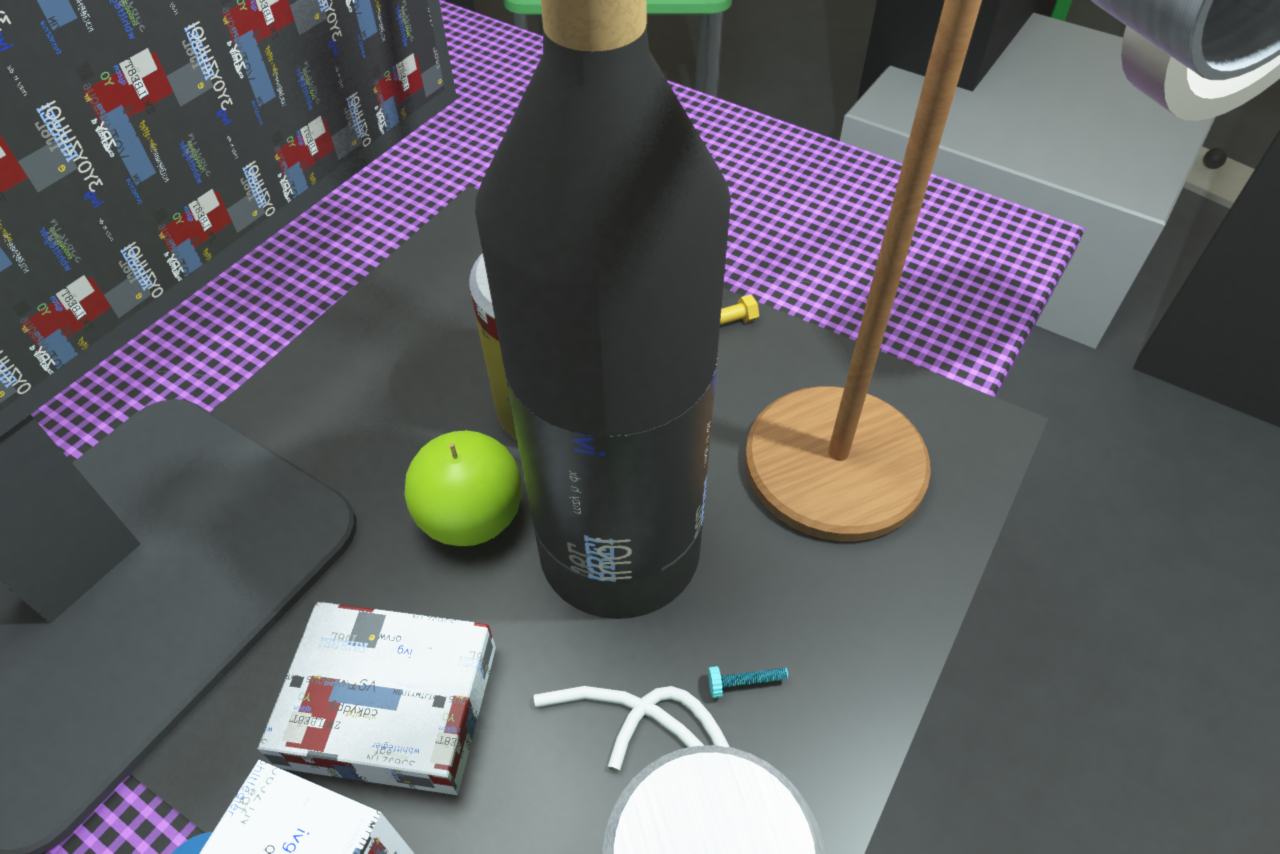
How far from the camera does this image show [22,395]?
0.385 meters

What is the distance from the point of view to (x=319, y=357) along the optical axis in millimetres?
586

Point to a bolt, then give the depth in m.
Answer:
(742, 678), 0.442 m

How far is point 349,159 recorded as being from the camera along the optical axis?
0.485 metres

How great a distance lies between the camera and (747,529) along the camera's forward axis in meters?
0.504

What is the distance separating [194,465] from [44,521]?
0.096 metres

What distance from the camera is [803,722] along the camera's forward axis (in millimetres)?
438

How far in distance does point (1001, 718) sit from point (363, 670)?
3.835ft

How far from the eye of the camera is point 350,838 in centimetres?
23.7

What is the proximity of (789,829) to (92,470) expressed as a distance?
1.424 ft

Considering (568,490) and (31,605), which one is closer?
(568,490)

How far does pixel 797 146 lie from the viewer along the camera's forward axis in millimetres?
723

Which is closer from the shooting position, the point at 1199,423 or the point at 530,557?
the point at 530,557

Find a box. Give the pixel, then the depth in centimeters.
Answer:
(381, 698), 41.8 centimeters

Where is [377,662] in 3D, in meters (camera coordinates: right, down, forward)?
(-0.123, 0.110, 0.428)

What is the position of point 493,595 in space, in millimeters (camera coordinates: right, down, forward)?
(-77, 88, 481)

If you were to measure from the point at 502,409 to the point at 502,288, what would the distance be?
219 millimetres

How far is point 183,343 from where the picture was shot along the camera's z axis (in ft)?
1.955
